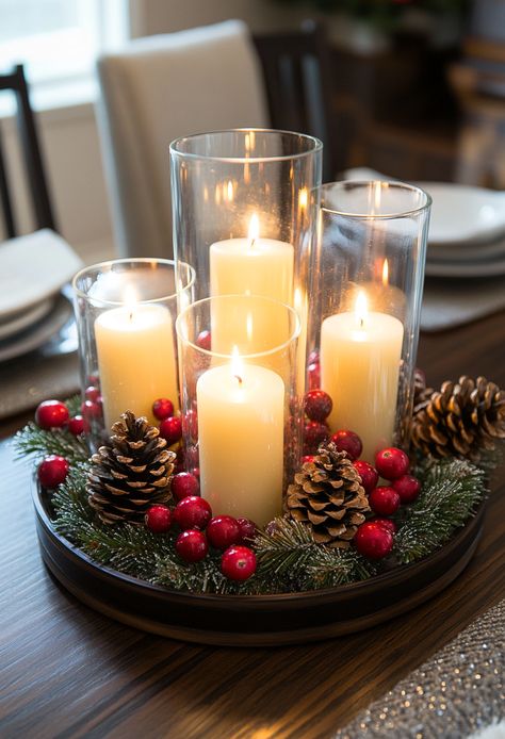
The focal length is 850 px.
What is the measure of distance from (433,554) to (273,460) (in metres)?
0.14

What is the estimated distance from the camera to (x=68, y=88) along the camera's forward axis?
2.86 metres

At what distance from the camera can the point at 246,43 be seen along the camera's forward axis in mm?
1687

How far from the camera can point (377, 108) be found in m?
2.98

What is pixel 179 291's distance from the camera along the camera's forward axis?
0.71 m

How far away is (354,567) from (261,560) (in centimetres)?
7

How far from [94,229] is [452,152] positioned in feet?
4.05

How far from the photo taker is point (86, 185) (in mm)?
2891

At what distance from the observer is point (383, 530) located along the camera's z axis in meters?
0.63

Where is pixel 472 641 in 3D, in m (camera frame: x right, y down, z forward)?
(0.16, 0.19, 0.60)

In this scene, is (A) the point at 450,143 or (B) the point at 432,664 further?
(A) the point at 450,143

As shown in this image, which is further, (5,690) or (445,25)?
(445,25)

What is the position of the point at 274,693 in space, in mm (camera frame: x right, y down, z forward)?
(15, 220, 575)

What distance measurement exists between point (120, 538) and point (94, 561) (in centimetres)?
3

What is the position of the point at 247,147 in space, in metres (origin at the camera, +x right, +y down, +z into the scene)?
(0.00, -0.20, 0.75)

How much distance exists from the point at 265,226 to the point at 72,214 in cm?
229

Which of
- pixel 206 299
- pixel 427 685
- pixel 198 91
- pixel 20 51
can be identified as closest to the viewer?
pixel 427 685

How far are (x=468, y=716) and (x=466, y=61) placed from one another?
8.26 feet

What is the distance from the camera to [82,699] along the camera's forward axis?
0.57 meters

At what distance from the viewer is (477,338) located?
107 cm

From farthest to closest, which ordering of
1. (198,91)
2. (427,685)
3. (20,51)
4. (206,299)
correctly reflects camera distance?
(20,51) → (198,91) → (206,299) → (427,685)

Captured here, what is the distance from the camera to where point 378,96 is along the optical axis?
2.96 metres

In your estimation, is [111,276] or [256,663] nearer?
[256,663]
